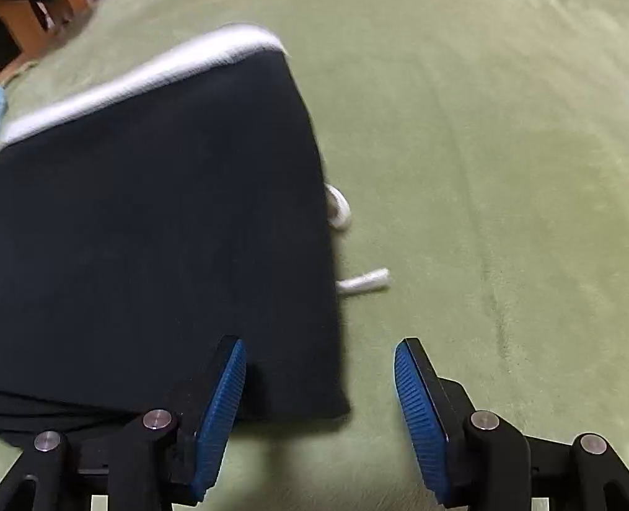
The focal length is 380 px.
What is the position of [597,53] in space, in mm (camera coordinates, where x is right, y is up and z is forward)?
(306, 218, 285)

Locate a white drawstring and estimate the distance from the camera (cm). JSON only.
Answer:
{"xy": [365, 281], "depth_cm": 19.3}

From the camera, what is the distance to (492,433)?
70 mm

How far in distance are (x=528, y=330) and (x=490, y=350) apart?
0.023m

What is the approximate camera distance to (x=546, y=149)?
0.224 meters

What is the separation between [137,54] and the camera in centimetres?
47.7

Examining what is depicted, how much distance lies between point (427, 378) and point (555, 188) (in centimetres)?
18.1

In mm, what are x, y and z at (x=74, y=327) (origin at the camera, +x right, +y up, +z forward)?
(-125, -38, 168)

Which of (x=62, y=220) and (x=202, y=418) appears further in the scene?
(x=62, y=220)

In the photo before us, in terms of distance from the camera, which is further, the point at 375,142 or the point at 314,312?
the point at 375,142

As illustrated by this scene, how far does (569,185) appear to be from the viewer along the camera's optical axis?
0.203 meters

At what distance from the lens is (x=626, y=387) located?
0.435 ft

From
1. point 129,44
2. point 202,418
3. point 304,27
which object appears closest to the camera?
point 202,418

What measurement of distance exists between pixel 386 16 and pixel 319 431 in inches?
16.78

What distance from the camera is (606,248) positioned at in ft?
0.574

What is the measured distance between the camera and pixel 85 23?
2.438 ft

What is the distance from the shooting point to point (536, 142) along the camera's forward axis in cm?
22.8

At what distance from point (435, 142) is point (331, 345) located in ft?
0.538
